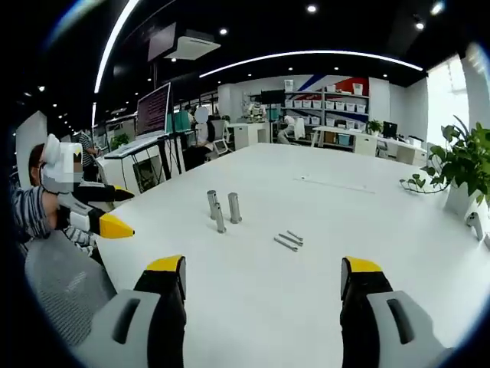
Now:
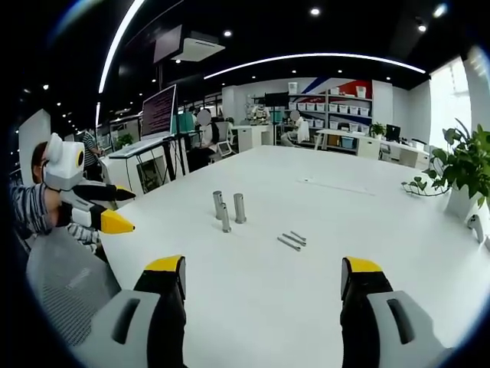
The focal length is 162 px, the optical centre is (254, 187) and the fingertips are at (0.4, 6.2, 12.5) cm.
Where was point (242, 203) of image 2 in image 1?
[237, 202]
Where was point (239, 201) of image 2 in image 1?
[233, 200]
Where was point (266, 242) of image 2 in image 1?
[262, 243]
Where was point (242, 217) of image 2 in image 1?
[237, 217]
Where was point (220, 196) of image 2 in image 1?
[214, 196]
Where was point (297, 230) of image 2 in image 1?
[294, 230]
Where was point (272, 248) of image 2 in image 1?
[269, 248]
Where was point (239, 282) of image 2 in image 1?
[235, 284]
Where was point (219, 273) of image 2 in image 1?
[215, 274]
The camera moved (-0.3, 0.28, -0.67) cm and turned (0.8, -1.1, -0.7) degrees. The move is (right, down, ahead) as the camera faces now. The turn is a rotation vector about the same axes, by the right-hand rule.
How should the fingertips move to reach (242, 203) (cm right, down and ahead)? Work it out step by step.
Match in image 1: (237, 202)
Lens distortion: small
Without the rotation = (237, 202) rotated by (-0.8, 1.1, 0.7) degrees = (240, 204)
Parallax in x = 240 - 242 = -2 px, too small to triangulate
Depth by eye ≈ 33.5 cm
Right of the camera = (x - centre x) × depth / focal length = (242 - 254) × 33.5 / 162 = -2.5 cm
Down from the camera = (y - centre y) × depth / focal length = (203 - 187) × 33.5 / 162 = 3.3 cm
From the fingertips = (right, down, depth) - fingertips = (-2.5, 3.3, 33.5) - (0.4, 6.2, 12.5) = (-2.9, -2.9, 21.0) cm
Between the fingers? no
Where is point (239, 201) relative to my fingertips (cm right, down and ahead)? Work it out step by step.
Match in image 1: (233, 200)
Lens distortion: small
Without the rotation = (233, 200) rotated by (-0.8, 1.1, 0.7) degrees = (236, 202)
Parallax in x = 236 - 239 = -3 px, too small to triangulate
Depth by eye ≈ 33.0 cm
Right of the camera = (x - centre x) × depth / focal length = (239 - 254) × 33.0 / 162 = -3.1 cm
Down from the camera = (y - centre y) × depth / focal length = (201 - 187) × 33.0 / 162 = 2.9 cm
From the fingertips = (right, down, depth) - fingertips = (-3.1, 2.9, 33.0) - (0.4, 6.2, 12.5) = (-3.5, -3.3, 20.5) cm
Between the fingers? no
